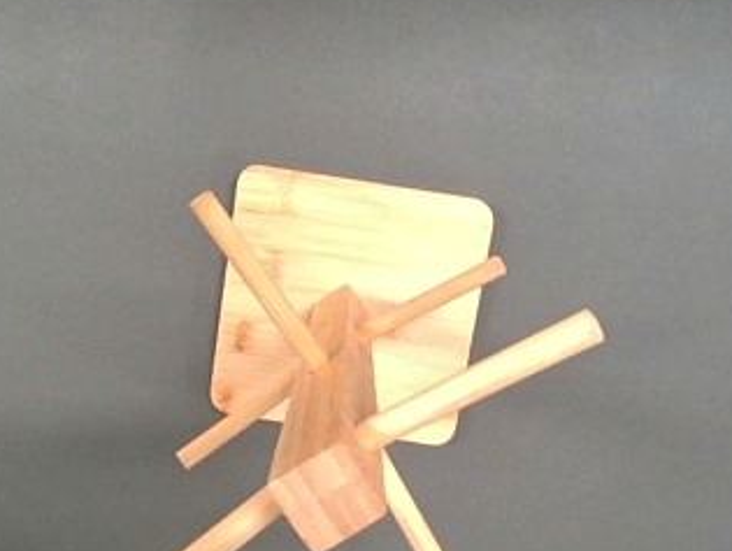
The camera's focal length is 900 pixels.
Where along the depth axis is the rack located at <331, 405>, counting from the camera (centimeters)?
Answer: 29.3 centimeters.
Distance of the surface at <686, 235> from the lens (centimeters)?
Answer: 59.3 centimeters.
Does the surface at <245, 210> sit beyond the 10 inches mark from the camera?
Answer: Yep.
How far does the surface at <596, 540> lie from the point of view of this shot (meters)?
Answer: 0.611 meters.
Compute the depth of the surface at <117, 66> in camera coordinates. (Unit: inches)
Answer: 22.6 inches.
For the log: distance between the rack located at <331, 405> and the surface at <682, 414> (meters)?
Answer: 0.386 meters.
